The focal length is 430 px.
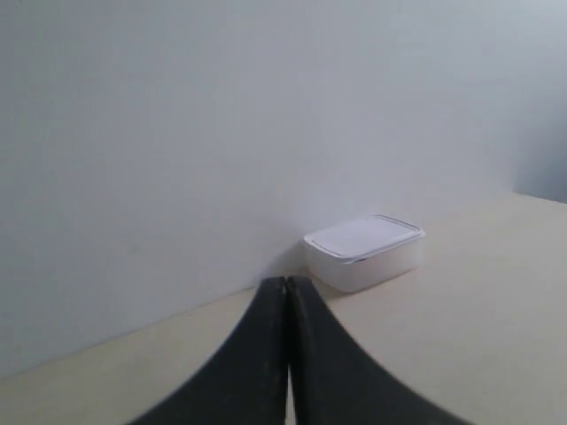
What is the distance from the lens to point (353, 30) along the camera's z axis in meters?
0.700

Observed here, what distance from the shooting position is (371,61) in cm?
73.2

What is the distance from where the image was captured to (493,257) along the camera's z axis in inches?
29.36

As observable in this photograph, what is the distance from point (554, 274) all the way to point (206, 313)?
0.536 m

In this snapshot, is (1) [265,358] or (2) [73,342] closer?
(1) [265,358]

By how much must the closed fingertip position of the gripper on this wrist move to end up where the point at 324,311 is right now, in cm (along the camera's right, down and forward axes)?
(0.8, -0.6, -2.4)

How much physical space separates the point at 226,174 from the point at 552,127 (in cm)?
81.6

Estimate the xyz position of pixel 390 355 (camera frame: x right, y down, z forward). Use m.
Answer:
(0.132, 0.199, 0.536)

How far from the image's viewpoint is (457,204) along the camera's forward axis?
3.084 feet

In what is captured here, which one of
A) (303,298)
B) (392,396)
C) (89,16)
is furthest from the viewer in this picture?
(89,16)

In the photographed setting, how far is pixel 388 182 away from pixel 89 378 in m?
0.579

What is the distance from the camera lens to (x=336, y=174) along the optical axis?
76.1 centimetres

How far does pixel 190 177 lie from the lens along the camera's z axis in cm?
63.3

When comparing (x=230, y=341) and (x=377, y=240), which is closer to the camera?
(x=230, y=341)

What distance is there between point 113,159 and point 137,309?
228 millimetres

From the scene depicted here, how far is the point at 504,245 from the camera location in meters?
0.781

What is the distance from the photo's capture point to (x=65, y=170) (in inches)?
21.79

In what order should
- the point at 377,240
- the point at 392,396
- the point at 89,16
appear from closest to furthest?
the point at 392,396 < the point at 89,16 < the point at 377,240

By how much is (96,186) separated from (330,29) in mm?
415

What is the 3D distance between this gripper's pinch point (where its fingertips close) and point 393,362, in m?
0.457

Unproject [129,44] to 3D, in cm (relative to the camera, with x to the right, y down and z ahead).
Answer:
(-19.0, -18.6, 55.0)

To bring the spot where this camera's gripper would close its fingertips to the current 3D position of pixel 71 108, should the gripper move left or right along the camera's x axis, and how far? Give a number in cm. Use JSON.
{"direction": "left", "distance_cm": 25.9}

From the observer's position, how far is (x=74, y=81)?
53.3cm

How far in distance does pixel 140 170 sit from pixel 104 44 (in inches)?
6.43

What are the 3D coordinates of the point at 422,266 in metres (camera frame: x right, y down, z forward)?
(0.239, 0.125, 0.745)

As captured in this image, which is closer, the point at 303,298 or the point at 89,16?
the point at 303,298

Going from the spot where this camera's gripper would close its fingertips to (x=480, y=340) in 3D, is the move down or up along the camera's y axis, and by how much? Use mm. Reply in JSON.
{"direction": "down", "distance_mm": 150}
